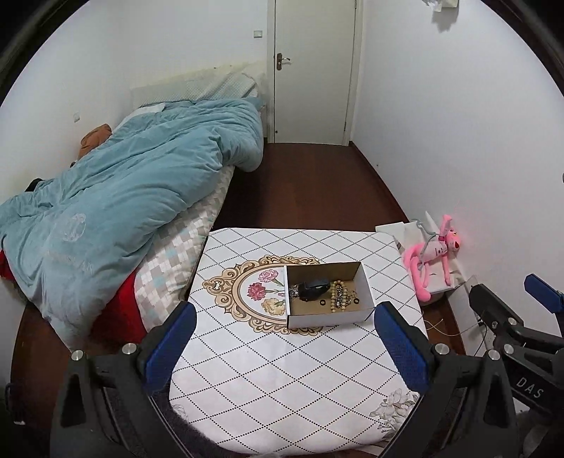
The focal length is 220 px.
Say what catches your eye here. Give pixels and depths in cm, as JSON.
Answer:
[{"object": "diamond-patterned table", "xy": [282, 370], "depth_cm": 37.2}, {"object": "box", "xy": [329, 316], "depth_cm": 40.1}]

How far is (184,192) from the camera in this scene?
22.84 inches

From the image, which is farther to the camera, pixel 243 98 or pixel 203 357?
pixel 243 98

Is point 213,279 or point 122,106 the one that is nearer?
point 213,279

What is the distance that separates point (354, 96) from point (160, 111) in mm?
1994

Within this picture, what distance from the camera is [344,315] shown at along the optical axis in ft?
1.33

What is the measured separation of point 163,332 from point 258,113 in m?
1.80

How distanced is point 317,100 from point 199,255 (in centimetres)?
210.5

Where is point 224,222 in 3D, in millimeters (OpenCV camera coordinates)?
(-380, -108, 1349)

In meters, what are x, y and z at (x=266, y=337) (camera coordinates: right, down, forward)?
(-0.036, 0.205, 0.421)

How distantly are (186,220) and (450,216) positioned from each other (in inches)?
44.96

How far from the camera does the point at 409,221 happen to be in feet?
4.13

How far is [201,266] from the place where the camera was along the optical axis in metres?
0.55

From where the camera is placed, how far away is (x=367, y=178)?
1.81m

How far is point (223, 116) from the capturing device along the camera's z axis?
120.6 cm

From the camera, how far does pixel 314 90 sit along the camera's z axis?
1848mm

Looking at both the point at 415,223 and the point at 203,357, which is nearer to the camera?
the point at 203,357

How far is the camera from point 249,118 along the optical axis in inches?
53.37
